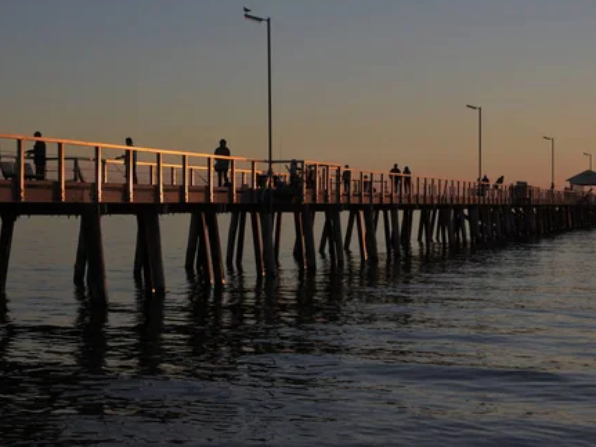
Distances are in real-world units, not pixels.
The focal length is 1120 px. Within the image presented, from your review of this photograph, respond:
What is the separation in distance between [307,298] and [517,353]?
38.1 ft

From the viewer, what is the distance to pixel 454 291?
3370 cm

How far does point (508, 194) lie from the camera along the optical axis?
263 ft

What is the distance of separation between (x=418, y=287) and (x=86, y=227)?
13.1 m

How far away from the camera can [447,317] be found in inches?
1028

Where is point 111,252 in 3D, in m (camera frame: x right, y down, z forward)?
(-10.77, 1.68, 64.19)

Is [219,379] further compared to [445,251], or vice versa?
[445,251]

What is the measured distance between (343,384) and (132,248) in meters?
55.3

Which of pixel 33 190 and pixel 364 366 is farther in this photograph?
pixel 33 190

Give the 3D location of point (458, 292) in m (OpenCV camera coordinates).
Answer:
(4.73, 2.04, 33.21)

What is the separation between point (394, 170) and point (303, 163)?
68.2ft

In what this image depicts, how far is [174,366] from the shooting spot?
1803 cm

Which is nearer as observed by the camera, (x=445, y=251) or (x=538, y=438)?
(x=538, y=438)

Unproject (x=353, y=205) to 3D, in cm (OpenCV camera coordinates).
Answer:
(220, -72, 4475)

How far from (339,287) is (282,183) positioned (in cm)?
453

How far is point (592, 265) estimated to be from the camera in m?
49.3

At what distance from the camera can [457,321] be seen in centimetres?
2528

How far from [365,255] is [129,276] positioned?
1364 cm

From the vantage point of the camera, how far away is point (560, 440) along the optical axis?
1289cm

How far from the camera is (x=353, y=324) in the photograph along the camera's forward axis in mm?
24546

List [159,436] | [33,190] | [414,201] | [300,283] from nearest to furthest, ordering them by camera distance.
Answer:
[159,436] → [33,190] → [300,283] → [414,201]

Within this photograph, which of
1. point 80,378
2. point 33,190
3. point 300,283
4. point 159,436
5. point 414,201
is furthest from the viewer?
point 414,201

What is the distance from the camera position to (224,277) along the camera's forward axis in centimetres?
3774
